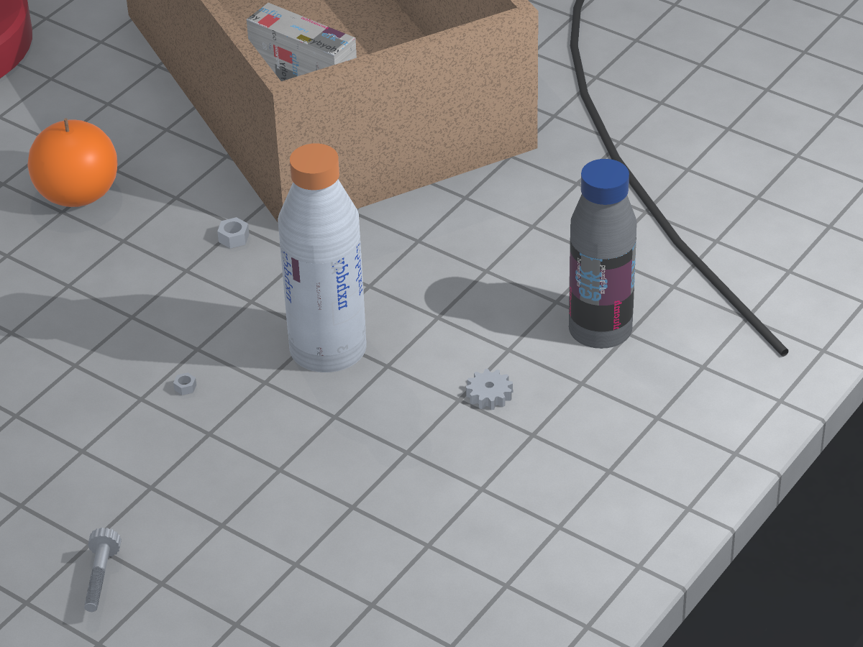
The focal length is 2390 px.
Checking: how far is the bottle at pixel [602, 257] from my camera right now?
5.0 feet
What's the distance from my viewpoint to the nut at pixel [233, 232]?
5.5 feet
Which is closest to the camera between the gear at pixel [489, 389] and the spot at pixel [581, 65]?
the gear at pixel [489, 389]
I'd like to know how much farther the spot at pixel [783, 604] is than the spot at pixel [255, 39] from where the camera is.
2.5 feet
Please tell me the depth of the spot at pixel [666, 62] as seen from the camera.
5.9 feet
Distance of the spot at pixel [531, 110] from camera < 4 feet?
no
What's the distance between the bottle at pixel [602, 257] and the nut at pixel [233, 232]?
0.9 feet
